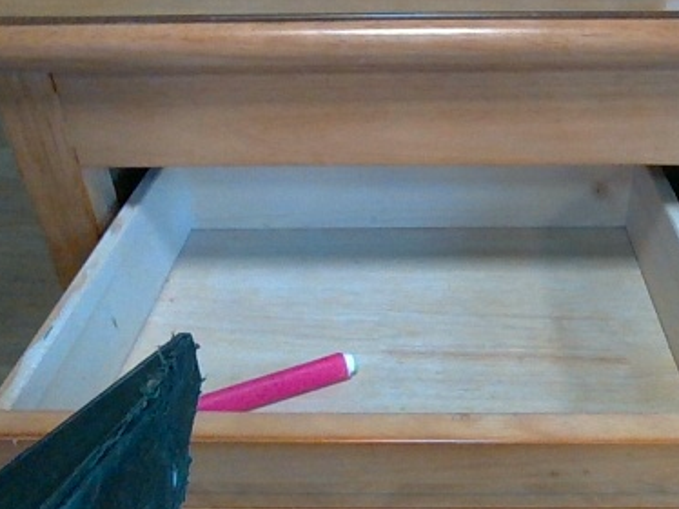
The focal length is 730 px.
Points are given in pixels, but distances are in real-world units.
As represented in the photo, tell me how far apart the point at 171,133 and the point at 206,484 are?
0.206m

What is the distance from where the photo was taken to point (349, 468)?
279mm

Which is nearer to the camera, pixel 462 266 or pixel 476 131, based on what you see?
pixel 476 131

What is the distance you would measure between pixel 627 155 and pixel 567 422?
19.3 centimetres

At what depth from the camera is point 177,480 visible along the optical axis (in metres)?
0.097

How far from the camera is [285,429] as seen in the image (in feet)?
0.904

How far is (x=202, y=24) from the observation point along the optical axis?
0.372m

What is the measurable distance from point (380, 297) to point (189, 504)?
0.217m

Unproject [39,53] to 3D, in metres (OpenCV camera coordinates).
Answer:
(-0.154, -0.104, 0.384)

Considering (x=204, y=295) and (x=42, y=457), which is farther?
(x=204, y=295)

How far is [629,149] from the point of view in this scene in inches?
15.42

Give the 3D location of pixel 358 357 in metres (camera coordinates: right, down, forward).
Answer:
(0.012, 0.061, 0.446)

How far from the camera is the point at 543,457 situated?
0.266m

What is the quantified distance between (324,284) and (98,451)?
423 mm

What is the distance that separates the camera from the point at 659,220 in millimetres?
439

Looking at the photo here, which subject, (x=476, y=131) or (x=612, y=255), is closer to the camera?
(x=476, y=131)

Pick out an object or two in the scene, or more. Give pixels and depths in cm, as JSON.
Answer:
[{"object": "drawer", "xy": [387, 464], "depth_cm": 27.6}, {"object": "pink marker", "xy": [278, 384], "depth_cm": 42.2}]

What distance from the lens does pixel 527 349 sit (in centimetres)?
43.6
